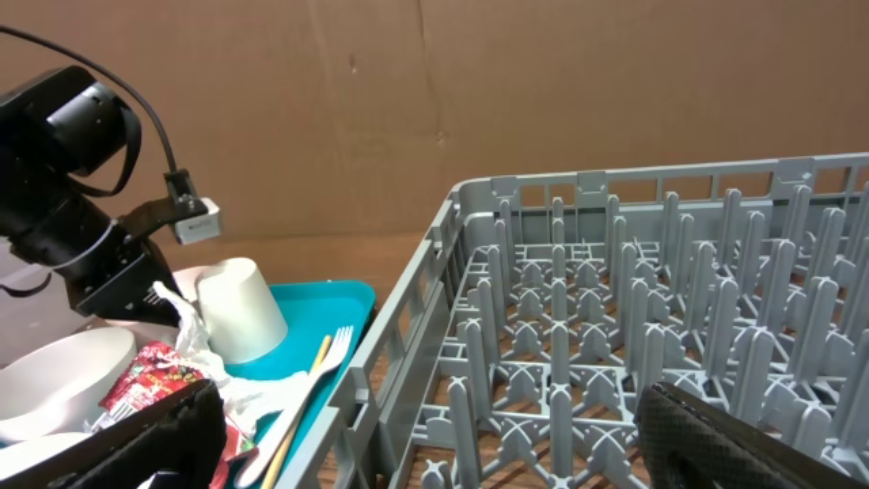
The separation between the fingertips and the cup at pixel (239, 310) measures 35.8 cm.
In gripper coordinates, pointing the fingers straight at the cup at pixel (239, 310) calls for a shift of 17.8 cm to the left and 15.4 cm down.
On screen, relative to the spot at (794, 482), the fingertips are higher.
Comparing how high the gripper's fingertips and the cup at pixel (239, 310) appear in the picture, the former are lower.
